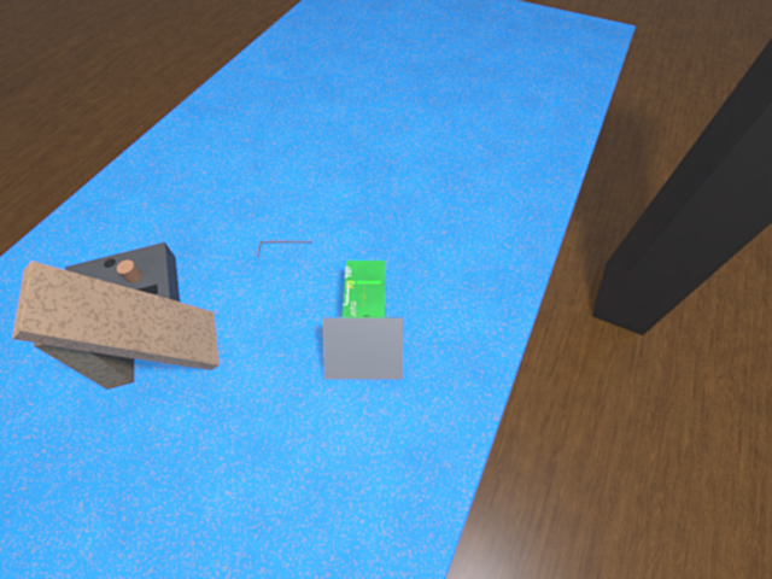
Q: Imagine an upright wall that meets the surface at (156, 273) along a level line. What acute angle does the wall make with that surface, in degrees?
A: 90
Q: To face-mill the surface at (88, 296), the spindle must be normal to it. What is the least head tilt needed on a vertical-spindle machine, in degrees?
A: 54
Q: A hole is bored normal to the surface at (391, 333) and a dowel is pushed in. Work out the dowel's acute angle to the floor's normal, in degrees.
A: 42
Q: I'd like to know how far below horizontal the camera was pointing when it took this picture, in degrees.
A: 58
